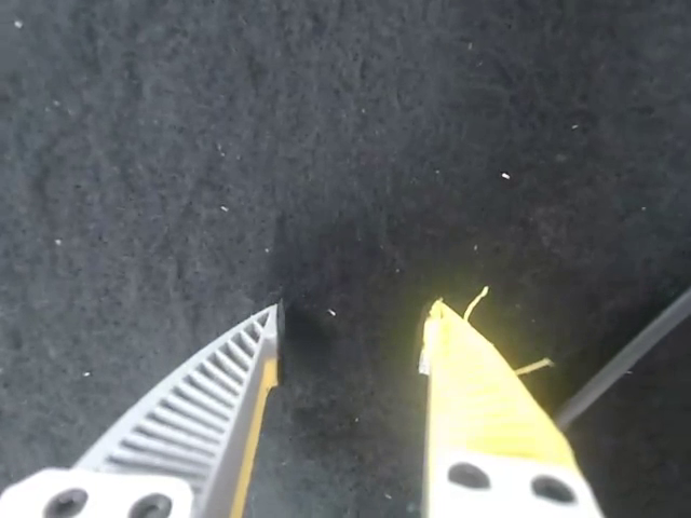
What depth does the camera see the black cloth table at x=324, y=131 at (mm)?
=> It's roughly 116 mm from the lens.
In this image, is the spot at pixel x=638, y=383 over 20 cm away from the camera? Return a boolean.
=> false
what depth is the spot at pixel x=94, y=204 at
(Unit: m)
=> I'd say 0.120 m.
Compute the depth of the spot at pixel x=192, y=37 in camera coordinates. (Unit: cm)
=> That's 11.3 cm.
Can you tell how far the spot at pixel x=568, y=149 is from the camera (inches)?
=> Around 4.5 in.
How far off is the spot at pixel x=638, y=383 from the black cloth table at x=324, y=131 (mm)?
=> roughly 100 mm
